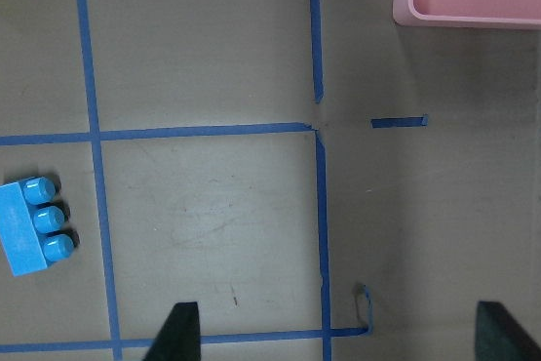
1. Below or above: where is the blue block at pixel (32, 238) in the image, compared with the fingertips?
above
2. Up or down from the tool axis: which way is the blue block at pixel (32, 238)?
down
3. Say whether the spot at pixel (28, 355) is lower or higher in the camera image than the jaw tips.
lower
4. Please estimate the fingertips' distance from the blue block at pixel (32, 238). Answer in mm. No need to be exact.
429
